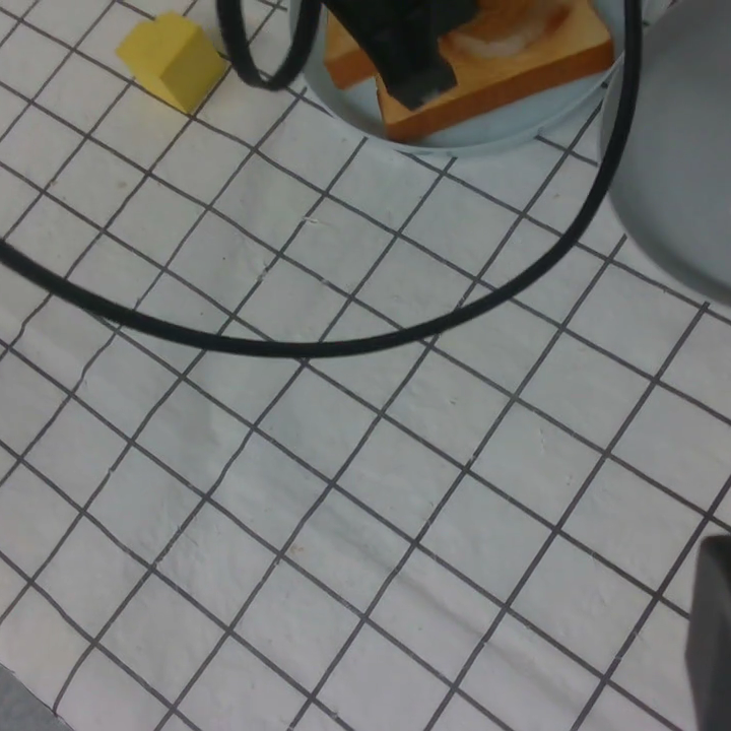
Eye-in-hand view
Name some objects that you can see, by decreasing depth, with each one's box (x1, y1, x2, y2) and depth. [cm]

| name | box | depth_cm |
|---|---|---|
| yellow block | [117, 12, 226, 115] | 48.4 |
| gray plate | [304, 0, 624, 156] | 46.0 |
| toast slice | [378, 0, 615, 142] | 44.3 |

